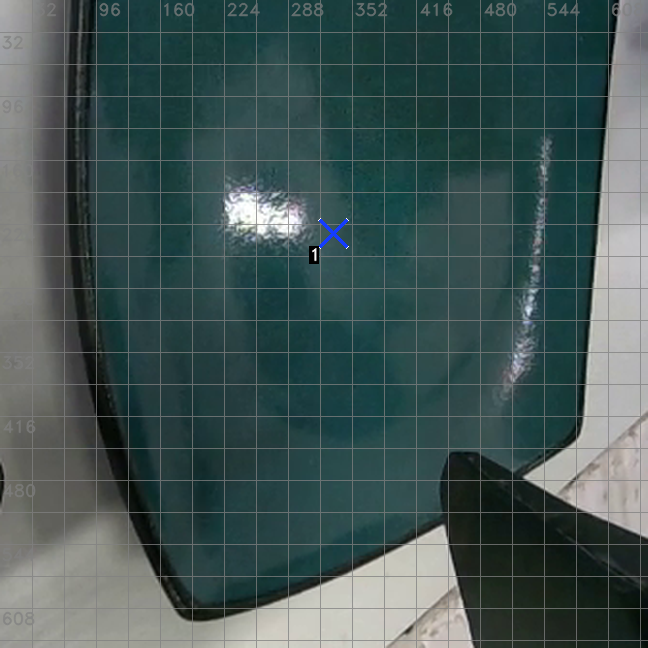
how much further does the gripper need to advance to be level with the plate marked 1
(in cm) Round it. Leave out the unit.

6

